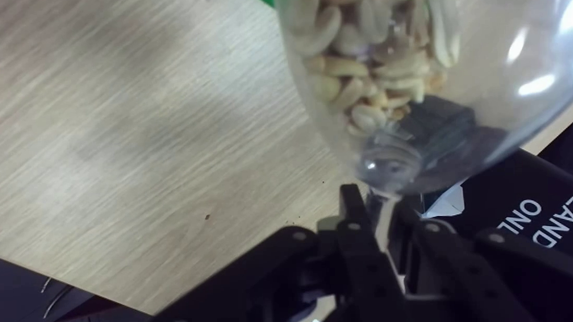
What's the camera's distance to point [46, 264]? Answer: approx. 226 mm
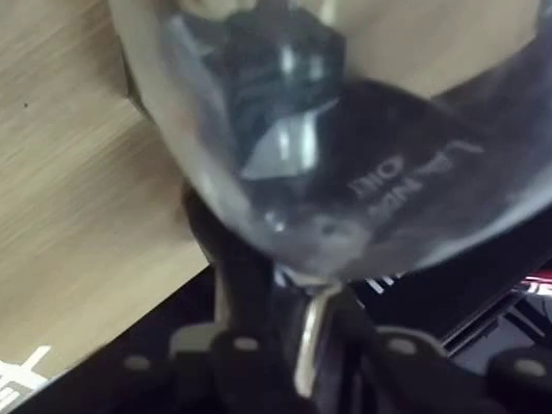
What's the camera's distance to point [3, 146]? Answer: approx. 316 mm
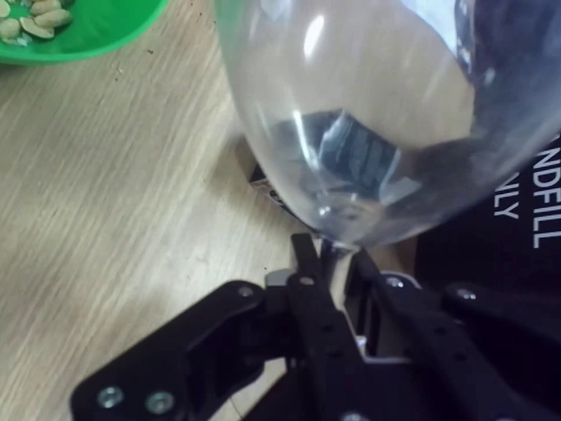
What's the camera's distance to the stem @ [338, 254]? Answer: approx. 149 mm
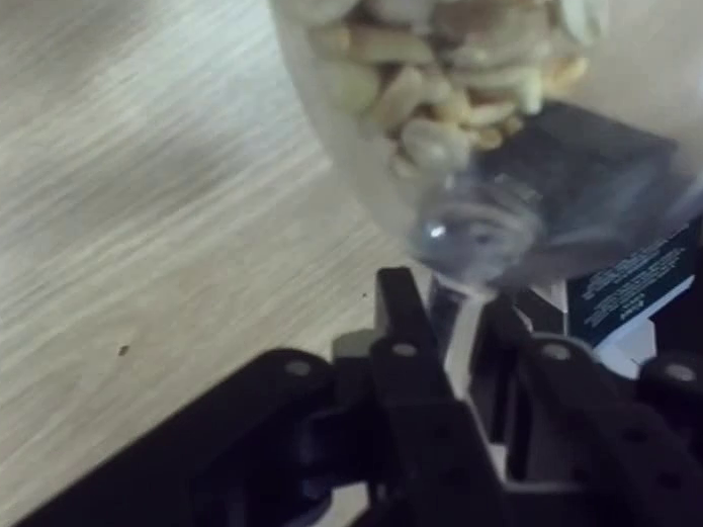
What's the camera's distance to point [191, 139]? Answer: approx. 224 mm
